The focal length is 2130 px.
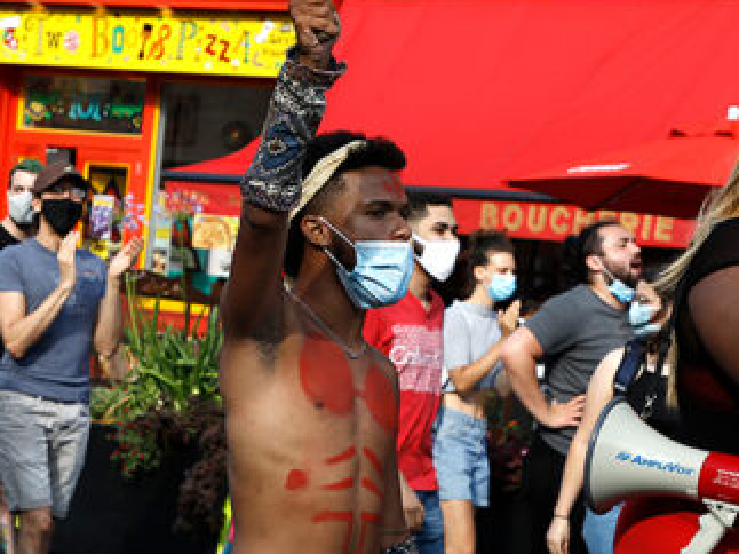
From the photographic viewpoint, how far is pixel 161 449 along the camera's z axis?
1176 cm

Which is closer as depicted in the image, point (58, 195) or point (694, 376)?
point (694, 376)

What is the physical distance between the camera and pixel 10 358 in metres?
9.00

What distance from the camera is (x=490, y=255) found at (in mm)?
9006

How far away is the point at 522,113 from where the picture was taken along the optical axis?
17996mm

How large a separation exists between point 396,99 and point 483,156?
138cm

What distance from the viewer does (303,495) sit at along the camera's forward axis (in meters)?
4.21

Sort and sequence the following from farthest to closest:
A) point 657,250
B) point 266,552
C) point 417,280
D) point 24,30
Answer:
point 24,30
point 657,250
point 417,280
point 266,552

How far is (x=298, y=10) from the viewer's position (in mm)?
3818

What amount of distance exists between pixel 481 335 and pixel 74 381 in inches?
68.8

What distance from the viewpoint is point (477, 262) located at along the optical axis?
358 inches

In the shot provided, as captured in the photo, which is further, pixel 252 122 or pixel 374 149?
pixel 252 122

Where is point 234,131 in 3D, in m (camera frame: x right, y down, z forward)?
(-1.37, -1.47, 21.58)

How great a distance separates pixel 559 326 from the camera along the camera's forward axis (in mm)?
8469

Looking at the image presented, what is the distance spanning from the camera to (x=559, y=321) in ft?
27.8

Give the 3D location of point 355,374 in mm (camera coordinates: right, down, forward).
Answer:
(-28, 198, 4340)

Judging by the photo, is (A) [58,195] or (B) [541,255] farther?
(B) [541,255]

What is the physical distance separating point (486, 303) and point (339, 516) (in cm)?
491

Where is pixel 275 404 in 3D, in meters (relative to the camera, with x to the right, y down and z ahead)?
(-0.19, 0.25, 4.23)

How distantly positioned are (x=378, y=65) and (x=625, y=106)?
2.79 meters

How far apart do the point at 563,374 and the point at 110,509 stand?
422cm

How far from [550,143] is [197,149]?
5486 mm

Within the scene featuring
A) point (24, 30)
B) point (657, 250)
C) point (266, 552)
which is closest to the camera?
point (266, 552)
